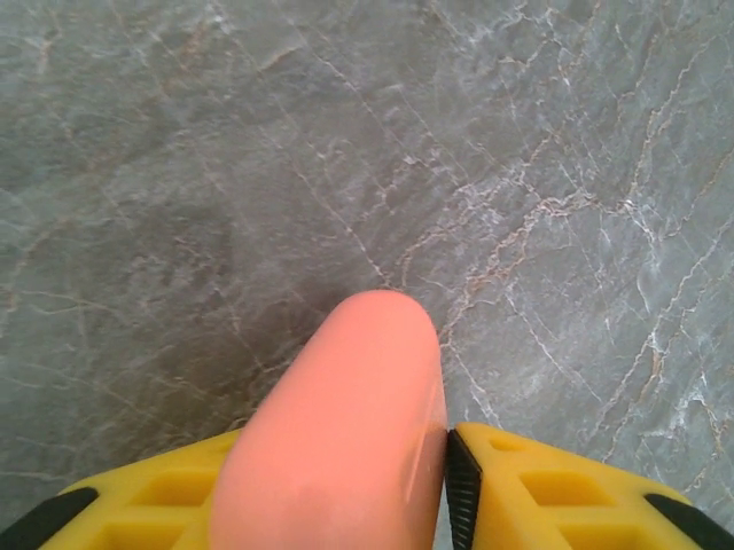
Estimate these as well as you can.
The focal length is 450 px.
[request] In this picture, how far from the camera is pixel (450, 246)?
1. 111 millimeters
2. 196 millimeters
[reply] 1
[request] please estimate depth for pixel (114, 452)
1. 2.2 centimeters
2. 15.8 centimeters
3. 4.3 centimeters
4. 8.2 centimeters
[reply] 4
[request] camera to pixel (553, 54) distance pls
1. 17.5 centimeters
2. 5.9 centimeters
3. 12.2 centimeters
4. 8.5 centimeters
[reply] 3
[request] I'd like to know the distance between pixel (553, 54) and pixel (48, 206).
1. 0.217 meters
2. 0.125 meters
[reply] 2
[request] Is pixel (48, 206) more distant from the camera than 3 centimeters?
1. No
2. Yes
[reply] 2
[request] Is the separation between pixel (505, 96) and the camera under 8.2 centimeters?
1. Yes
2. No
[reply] 2
